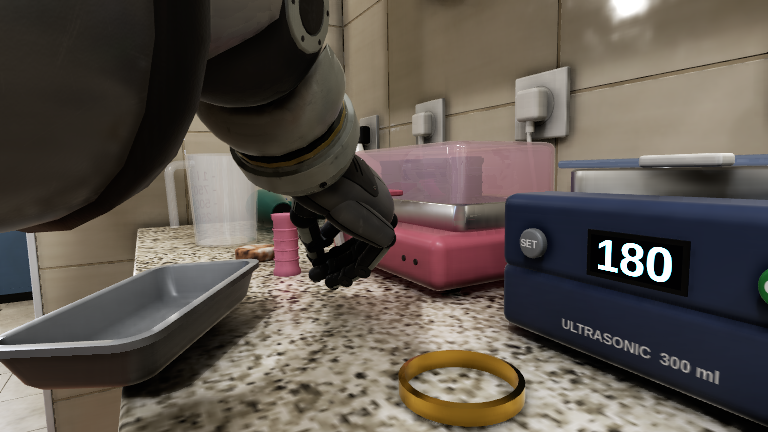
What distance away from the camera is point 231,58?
14.2 cm

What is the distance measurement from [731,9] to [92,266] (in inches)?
41.56

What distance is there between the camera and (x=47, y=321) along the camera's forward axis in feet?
0.813

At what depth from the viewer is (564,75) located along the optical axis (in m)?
0.524

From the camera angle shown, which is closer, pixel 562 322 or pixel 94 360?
pixel 94 360

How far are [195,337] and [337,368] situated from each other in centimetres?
8.9

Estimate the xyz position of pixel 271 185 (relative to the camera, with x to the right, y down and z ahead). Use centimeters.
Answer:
(-5.4, -1.5, 20.8)

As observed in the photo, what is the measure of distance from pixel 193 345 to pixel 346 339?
10.0cm

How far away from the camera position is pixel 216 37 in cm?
11.8

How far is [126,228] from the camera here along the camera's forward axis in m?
0.895

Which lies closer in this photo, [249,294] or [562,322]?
[562,322]

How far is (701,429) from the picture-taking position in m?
0.184

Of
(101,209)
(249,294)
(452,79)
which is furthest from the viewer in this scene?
(452,79)

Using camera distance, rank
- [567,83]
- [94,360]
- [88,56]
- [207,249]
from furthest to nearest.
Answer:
[207,249]
[567,83]
[94,360]
[88,56]

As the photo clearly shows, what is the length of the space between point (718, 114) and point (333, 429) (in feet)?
1.406

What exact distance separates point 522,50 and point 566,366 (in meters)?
0.472

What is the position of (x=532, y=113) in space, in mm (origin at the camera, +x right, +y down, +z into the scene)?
(185, -127, 540)

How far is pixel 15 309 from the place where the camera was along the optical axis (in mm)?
3161

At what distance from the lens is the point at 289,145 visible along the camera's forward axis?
7.27 inches

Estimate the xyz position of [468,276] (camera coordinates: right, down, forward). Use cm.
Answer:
(7.4, 5.3, 37.8)

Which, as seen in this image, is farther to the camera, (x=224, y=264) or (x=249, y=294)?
(x=249, y=294)

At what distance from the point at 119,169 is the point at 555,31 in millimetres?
574

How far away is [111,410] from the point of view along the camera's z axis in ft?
2.984
